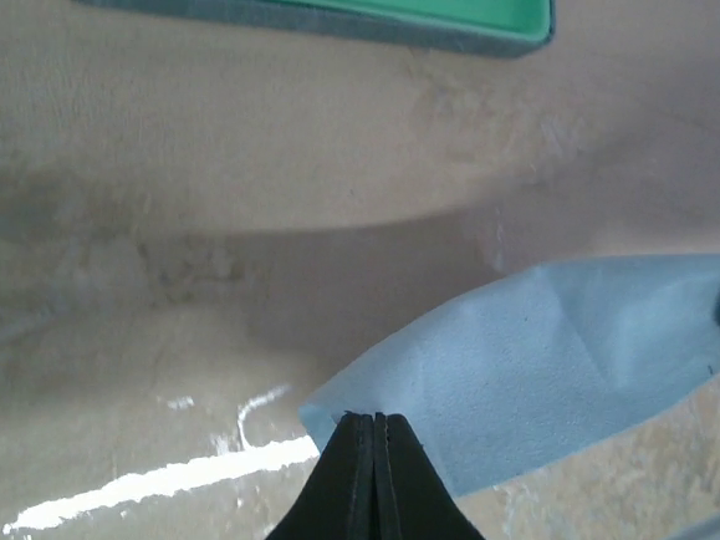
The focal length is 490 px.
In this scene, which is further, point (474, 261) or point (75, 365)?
point (474, 261)

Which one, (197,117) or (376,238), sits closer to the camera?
(197,117)

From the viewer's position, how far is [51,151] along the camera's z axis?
5.15 inches

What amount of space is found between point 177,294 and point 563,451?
4.68 inches

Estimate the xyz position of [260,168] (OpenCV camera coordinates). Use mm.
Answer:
(-31, -32, 153)

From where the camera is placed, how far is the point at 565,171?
201mm

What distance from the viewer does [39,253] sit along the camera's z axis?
131 millimetres

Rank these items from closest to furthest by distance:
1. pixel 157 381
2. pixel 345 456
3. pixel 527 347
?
pixel 345 456 < pixel 527 347 < pixel 157 381

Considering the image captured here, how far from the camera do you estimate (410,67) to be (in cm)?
17.2

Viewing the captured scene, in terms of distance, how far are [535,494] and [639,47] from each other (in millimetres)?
203

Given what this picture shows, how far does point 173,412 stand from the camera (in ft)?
0.479

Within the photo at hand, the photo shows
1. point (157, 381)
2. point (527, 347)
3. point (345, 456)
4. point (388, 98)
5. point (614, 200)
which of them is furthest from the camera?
point (614, 200)

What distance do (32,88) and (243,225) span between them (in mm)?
65

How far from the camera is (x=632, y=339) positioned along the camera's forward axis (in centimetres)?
12.9

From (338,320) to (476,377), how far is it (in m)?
0.061

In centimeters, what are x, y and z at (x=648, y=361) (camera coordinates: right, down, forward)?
(7.9, 2.5, 13.1)

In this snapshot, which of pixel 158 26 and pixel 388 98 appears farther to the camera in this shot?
pixel 388 98

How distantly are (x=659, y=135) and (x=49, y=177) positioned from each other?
0.246 meters

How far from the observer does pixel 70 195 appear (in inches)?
5.24

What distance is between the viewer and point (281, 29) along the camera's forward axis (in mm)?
153

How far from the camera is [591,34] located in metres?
0.204

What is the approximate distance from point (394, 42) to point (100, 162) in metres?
0.103

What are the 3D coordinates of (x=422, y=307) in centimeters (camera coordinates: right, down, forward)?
(2.3, 1.4, 17.8)
